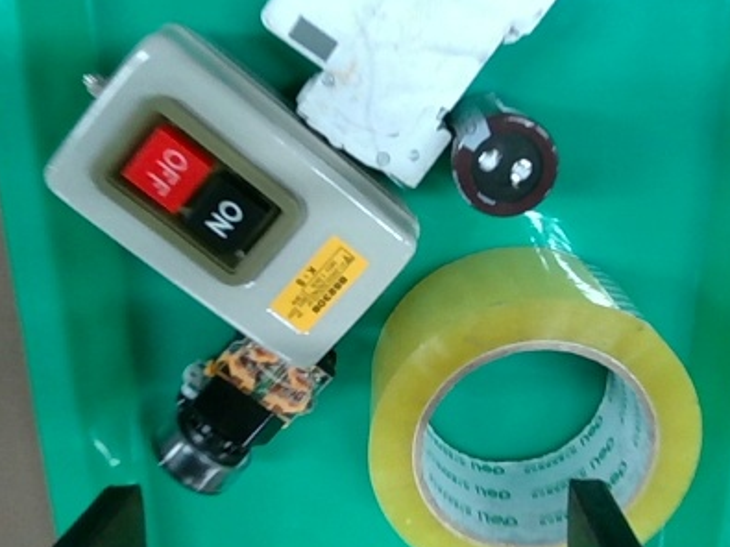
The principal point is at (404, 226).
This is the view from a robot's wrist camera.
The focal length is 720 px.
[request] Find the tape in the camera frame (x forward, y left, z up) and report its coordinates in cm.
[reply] [28.7, -5.3, -7.6]
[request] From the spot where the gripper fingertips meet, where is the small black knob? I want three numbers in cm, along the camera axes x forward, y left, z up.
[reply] [8.2, 5.4, -0.5]
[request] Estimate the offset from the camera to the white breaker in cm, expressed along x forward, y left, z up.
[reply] [20.7, 0.0, 5.6]
